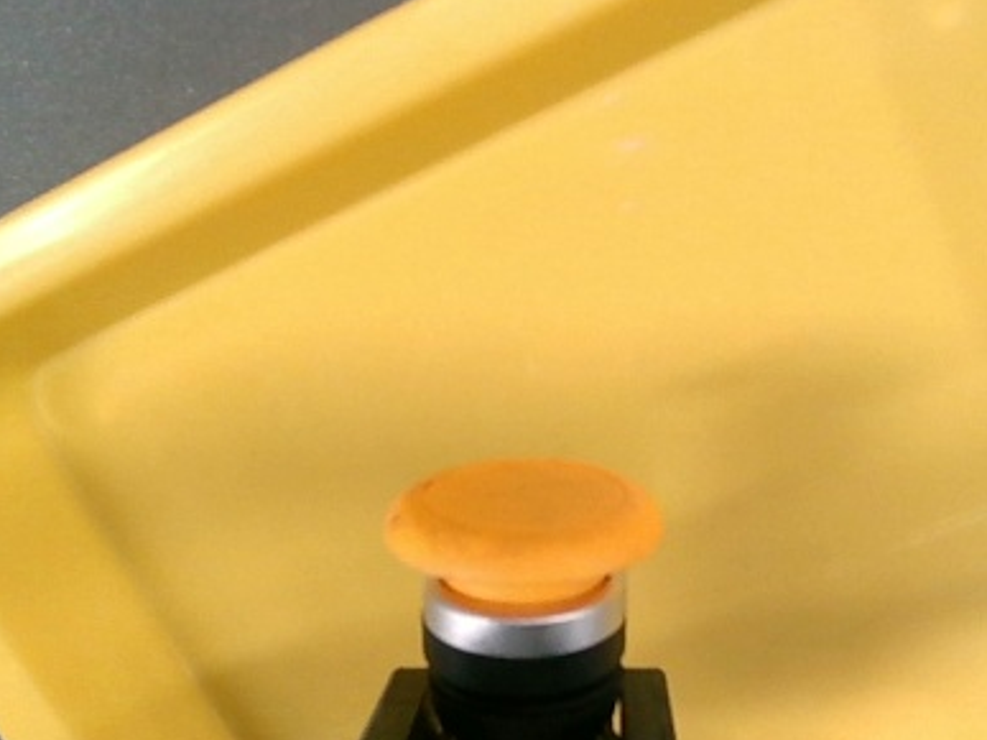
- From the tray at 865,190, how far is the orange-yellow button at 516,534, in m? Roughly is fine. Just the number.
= 0.10
